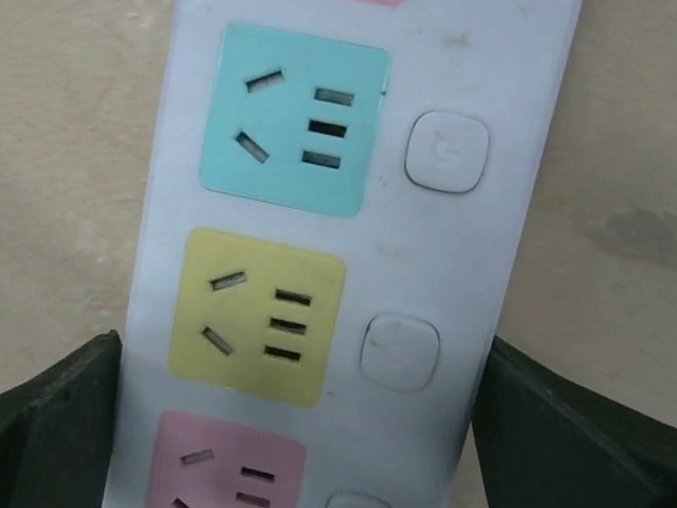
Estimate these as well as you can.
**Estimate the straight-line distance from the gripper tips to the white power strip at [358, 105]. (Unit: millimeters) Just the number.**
63

